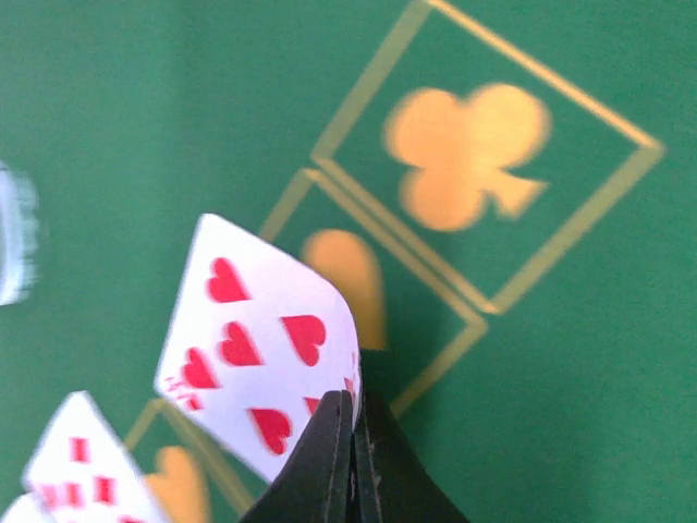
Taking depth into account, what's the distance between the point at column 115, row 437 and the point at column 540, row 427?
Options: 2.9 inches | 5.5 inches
5.5 inches
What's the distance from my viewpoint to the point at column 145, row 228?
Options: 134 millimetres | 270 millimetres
134 millimetres
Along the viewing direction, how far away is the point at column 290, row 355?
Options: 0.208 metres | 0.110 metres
0.110 metres
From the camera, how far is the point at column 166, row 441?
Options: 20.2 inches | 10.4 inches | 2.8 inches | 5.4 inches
5.4 inches
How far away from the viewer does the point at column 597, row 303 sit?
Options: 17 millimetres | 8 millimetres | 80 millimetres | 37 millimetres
80 millimetres
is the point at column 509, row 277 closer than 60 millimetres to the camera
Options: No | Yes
No
